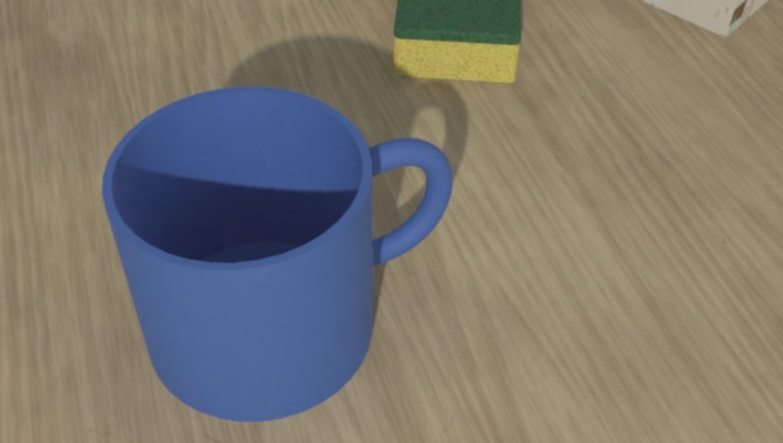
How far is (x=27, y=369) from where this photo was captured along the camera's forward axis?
1.140ft

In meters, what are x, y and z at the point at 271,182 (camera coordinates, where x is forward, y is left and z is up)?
(0.363, 0.047, 0.015)

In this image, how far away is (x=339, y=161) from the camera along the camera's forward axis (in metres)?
0.34

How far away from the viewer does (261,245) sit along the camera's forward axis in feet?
1.27

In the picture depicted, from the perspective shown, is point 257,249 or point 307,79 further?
point 307,79

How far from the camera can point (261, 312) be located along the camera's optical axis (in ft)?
0.95

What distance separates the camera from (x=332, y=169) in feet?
1.12

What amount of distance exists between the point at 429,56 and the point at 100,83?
16.3cm

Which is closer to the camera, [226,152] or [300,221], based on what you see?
[226,152]

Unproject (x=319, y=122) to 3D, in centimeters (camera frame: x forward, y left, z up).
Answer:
(33.1, 2.5, 3.5)

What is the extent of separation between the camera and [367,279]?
325 mm

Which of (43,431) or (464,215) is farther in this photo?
(464,215)

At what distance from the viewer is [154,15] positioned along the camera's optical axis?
50.6cm

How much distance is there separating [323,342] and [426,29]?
19.1 centimetres

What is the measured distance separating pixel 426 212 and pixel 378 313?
4.5 cm

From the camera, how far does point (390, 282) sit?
0.38 m

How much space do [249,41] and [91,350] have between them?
0.659ft

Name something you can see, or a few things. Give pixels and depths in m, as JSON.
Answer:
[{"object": "mug", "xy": [250, 208], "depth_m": 0.373}]
